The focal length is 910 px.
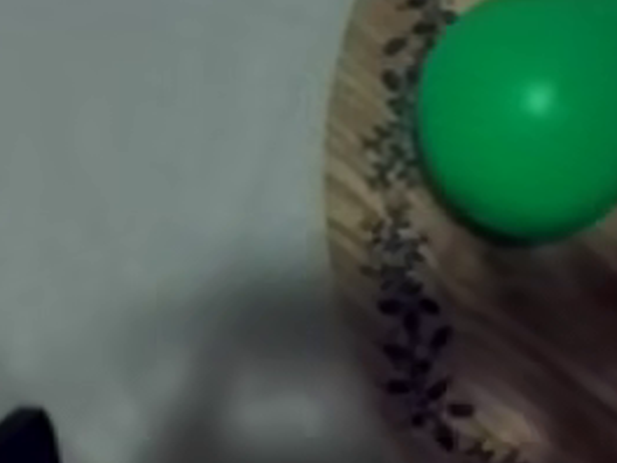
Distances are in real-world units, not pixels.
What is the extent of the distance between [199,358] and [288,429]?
47 millimetres

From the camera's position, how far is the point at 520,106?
239 mm

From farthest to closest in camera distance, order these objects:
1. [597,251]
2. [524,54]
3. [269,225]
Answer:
[269,225] > [597,251] > [524,54]

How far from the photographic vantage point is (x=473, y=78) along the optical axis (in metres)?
0.244

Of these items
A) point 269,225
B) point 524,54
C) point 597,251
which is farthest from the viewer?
point 269,225

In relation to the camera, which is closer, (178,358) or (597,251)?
(597,251)

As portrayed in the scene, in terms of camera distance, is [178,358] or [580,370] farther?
[178,358]

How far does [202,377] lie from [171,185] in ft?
0.261

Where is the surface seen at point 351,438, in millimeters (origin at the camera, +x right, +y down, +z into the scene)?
(16, 79, 339)

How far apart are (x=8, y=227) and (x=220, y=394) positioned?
129 mm

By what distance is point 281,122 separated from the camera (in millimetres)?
351

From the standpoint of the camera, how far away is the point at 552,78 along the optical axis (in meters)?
0.238

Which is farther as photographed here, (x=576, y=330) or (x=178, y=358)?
(x=178, y=358)

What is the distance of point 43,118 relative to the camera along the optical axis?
394 millimetres

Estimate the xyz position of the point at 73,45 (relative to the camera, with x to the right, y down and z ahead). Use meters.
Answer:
(-0.104, -0.082, 0.386)

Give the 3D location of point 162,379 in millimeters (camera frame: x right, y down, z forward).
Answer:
(-61, 62, 372)

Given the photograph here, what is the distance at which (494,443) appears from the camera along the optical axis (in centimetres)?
31.1

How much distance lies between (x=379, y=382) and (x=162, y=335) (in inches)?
3.87

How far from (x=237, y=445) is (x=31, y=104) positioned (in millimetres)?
177

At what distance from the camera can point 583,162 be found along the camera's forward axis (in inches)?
9.59

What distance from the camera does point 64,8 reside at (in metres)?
0.388

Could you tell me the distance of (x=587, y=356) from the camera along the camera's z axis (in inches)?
11.72

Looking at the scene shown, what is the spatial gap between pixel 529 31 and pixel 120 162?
19.9 centimetres
